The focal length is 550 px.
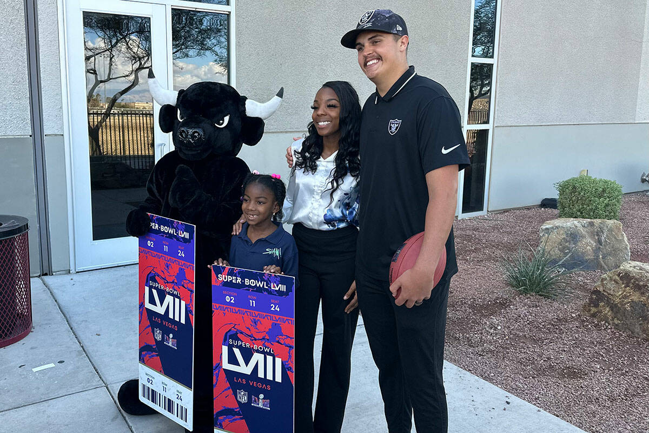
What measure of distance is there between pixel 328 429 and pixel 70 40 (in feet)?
14.1

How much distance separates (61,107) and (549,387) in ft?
15.4

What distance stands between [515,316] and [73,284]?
12.9 feet

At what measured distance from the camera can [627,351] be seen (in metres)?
4.16

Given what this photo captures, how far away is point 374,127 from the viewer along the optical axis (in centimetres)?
218

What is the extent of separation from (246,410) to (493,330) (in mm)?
2686

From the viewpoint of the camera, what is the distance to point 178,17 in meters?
5.73

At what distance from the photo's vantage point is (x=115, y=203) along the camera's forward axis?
561cm

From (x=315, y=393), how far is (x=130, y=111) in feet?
11.9

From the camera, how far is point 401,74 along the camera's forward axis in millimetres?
2141

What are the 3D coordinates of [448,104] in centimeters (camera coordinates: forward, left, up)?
(199, -45, 40)

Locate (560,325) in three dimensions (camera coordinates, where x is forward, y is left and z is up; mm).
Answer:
(4629, -1965, -905)

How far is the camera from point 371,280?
2268 millimetres

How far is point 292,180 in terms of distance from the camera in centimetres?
257

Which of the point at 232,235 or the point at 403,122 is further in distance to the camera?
the point at 232,235

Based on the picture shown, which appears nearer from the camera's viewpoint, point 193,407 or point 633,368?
point 193,407

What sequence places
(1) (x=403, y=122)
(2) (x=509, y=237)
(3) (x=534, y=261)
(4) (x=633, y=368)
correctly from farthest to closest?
(2) (x=509, y=237), (3) (x=534, y=261), (4) (x=633, y=368), (1) (x=403, y=122)

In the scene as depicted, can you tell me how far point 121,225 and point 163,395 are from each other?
10.9ft

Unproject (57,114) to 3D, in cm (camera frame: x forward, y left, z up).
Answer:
(512, 247, 94)

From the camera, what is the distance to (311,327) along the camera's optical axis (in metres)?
2.51

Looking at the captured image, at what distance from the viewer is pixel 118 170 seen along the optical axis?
5.57 meters

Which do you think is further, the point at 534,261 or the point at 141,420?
the point at 534,261

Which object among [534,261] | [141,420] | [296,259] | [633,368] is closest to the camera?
[296,259]
